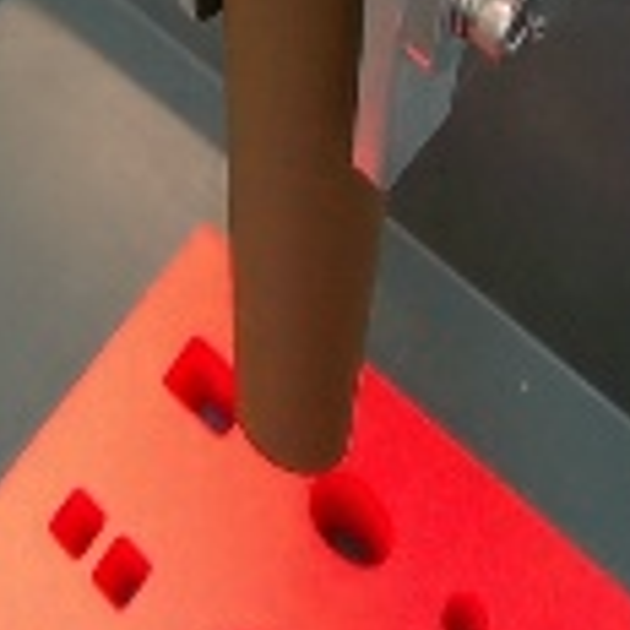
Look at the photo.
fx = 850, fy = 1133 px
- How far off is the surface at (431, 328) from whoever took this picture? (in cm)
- 44.8 centimeters
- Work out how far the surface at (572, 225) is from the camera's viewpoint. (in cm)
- 40.1 centimeters
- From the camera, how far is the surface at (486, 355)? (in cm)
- 44.3 centimeters
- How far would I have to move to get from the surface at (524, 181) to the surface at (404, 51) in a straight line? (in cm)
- 30.3 centimeters
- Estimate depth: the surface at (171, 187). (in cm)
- 47.6 centimeters
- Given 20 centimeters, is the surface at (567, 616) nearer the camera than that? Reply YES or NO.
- NO
